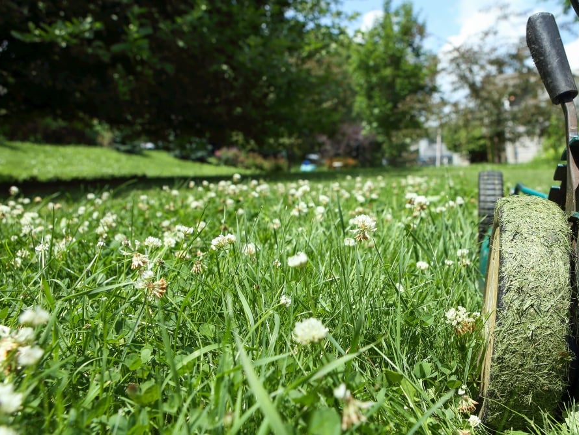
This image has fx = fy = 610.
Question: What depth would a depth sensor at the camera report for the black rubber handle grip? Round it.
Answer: 22 inches

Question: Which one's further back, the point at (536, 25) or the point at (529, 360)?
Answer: The point at (536, 25)

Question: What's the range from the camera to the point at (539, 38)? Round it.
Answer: 22 inches

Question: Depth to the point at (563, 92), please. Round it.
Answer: 22 inches

